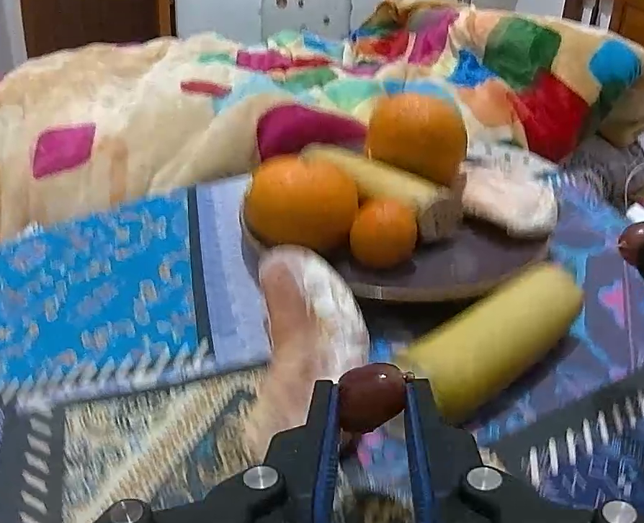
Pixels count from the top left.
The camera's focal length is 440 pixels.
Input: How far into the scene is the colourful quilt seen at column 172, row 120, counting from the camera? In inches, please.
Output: 20.9 in
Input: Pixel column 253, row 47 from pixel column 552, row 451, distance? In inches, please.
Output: 41.3 in
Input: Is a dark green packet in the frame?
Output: no
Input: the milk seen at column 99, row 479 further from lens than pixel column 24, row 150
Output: I can't find the milk in this picture.
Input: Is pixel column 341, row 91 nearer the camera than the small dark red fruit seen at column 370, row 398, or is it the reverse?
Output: the small dark red fruit seen at column 370, row 398
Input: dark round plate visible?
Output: yes
